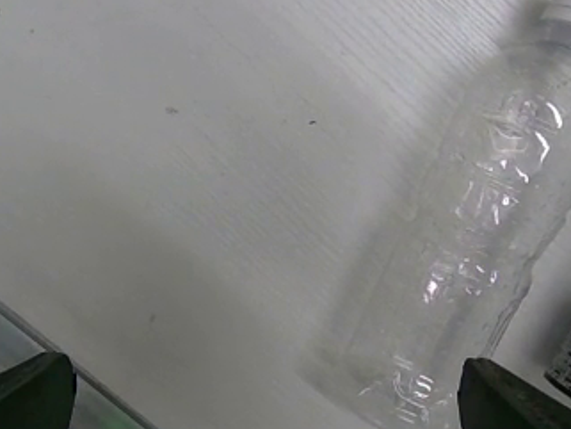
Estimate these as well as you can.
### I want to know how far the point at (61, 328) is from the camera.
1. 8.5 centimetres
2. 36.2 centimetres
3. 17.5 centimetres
2

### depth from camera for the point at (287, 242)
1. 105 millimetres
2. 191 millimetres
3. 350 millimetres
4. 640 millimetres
3

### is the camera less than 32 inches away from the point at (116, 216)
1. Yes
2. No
1

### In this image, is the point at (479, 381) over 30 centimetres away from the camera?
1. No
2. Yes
1

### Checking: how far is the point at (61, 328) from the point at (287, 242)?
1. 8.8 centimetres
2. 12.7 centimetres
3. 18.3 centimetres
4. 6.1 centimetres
2

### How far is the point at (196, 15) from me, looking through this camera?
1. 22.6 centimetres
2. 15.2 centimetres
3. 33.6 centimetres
3

